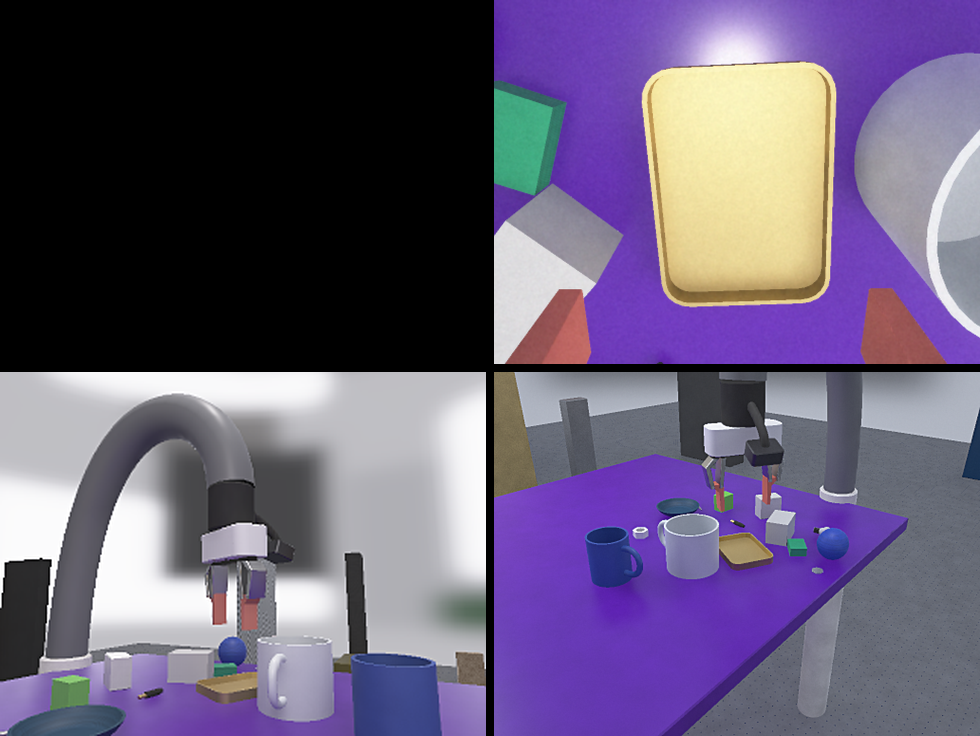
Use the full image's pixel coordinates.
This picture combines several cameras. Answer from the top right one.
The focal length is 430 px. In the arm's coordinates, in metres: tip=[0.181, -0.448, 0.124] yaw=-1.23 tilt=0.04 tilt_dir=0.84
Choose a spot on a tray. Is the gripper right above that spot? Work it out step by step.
Tray: at (742, 182)
Going straight down, the gripper lands at: (729, 208)
Error right in the image ≈ 0.006 m
Error up in the image ≈ 0.014 m
Image right, in the arm's axes = (cos(yaw), sin(yaw)) = (cos(-1.23), sin(-1.23)) = (0.334, -0.942)
Image up, in the arm's axes = (-sin(yaw), cos(yaw)) = (0.942, 0.334)
Move = error right × image right + error up × image up = 0.006 × (0.334, -0.942) + 0.014 × (0.942, 0.334) = (0.015, -0.001) m
New position = tip + move = (0.181, -0.448) + (0.015, -0.001) = (0.196, -0.449) m
Distance to move = √(0.015² + (-0.001)²) = 0.015 m
Lined up (within 0.02 m)? 0.015 < 0.02, so yes
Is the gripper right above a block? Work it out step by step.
Block: at (525, 275)
Going straight down, the gripper lands at: (729, 208)
Error right in the image ≈ -0.081 m
Error up in the image ≈ -0.012 m
Image right, in the arm's axes = (cos(yaw), sin(yaw)) = (cos(-1.23), sin(-1.23)) = (0.334, -0.942)
Image up, in the arm's axes = (-sin(yaw), cos(yaw)) = (0.942, 0.334)
Move = error right × image right + error up × image up = -0.081 × (0.334, -0.942) + (-0.012) × (0.942, 0.334) = (-0.038, 0.072) m
New position = tip + move = (0.181, -0.448) + (-0.038, 0.072) = (0.143, -0.376) m
Distance to move = √((-0.038)² + 0.072²) = 0.081 m
Lined up (within 0.02 m)? 0.081 ≥ 0.02, so no
